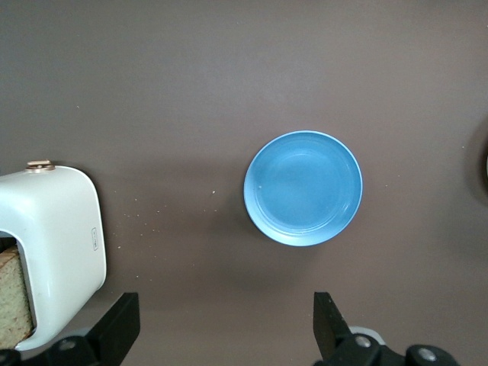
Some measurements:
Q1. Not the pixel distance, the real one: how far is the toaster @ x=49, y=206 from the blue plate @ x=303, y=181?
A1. Straight-line distance, the toaster @ x=49, y=206 to the blue plate @ x=303, y=181: 37.7 centimetres.

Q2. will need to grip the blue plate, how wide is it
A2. The real-world width of the blue plate is close to 19.7 centimetres.

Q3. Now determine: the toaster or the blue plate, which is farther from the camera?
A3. Ranking the toaster and the blue plate by depth, the farther comes out as the blue plate.

